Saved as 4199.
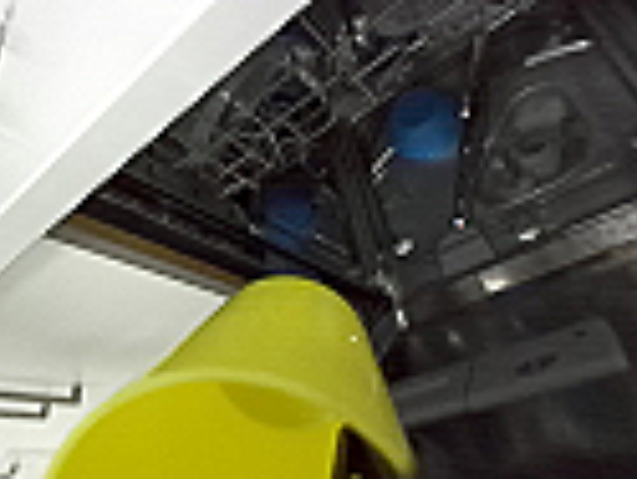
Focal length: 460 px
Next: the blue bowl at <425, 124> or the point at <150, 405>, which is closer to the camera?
point at <150, 405>
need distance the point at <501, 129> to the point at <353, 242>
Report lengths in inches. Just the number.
13.1
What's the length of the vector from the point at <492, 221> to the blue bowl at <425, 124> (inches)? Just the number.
9.7
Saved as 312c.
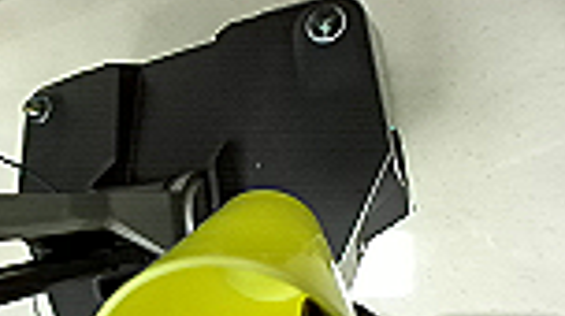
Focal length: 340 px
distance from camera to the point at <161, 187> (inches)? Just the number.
15.8
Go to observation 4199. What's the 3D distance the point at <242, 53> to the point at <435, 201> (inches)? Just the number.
27.6
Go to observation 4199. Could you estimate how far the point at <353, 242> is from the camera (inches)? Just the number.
34.7
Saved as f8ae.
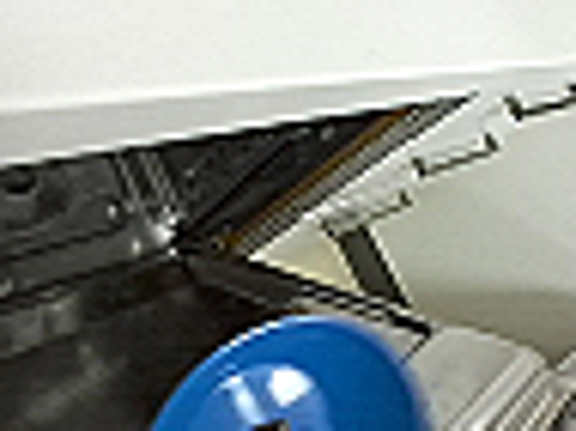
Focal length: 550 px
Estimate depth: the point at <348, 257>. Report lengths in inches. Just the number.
57.5
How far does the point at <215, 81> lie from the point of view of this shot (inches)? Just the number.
9.7
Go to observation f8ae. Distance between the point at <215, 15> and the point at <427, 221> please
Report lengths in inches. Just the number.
40.7
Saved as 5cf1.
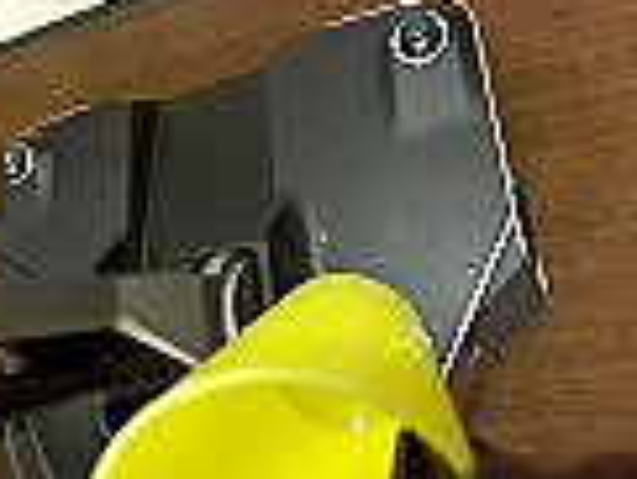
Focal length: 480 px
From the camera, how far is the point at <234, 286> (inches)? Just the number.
16.2
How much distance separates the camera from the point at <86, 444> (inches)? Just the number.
21.2
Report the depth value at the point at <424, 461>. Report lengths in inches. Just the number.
4.0
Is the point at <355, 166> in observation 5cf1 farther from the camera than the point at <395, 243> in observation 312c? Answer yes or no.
No
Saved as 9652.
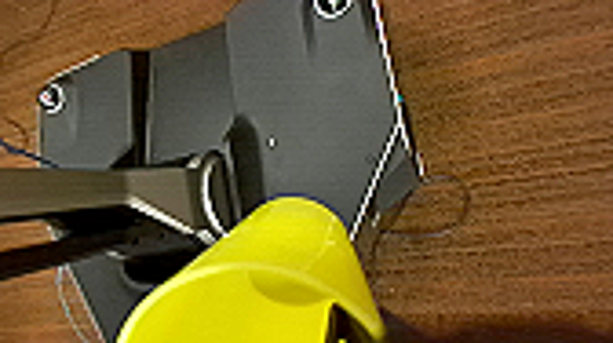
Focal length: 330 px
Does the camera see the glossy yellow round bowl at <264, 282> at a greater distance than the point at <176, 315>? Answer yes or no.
Yes
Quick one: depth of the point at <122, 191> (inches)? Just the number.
12.6
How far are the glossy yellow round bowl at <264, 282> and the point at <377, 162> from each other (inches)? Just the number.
11.5
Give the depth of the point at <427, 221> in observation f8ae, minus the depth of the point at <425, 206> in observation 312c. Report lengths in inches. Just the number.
22.4
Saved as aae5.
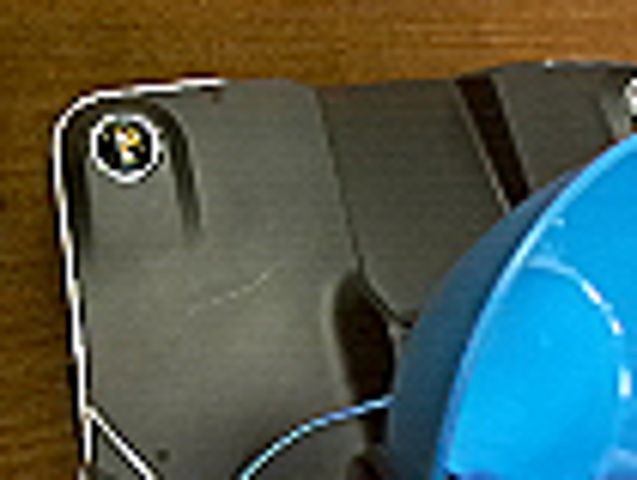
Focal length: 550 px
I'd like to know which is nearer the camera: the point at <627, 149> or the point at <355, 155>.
point at <627, 149>
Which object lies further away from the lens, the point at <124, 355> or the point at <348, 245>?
point at <348, 245>
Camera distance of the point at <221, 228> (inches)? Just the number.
17.3
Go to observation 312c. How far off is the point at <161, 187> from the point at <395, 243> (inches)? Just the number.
18.8
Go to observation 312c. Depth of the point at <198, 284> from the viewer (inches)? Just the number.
5.4
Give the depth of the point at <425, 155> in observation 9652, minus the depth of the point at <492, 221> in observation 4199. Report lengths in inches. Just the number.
-8.3
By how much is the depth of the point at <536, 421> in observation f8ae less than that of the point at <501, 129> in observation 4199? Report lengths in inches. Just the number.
14.6
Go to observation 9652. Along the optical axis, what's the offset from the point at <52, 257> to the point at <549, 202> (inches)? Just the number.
13.8
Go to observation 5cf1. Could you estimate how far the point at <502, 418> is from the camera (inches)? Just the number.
23.5
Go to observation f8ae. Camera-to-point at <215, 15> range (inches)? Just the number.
10.4
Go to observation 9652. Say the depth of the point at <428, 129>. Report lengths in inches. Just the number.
24.1
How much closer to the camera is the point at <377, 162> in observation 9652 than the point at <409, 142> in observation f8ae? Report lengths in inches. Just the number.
10.0
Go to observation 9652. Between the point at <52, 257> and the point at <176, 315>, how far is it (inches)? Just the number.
7.4
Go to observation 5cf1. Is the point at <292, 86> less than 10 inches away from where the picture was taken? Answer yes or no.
No
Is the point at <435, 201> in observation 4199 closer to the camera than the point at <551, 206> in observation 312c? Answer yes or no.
No
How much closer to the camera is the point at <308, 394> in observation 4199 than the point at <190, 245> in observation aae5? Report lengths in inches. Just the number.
13.4
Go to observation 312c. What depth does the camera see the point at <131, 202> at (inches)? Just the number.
13.0
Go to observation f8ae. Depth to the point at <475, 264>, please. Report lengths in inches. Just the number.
46.2
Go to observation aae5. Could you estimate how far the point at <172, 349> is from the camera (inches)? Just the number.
15.9
